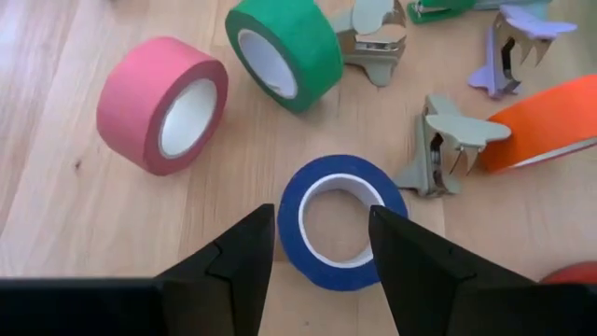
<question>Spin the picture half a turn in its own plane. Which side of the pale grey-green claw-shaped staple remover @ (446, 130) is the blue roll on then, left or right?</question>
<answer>right</answer>
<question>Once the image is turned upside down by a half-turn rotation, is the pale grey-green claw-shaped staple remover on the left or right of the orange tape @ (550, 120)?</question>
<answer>right</answer>
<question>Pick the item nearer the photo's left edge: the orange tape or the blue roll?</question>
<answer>the blue roll</answer>
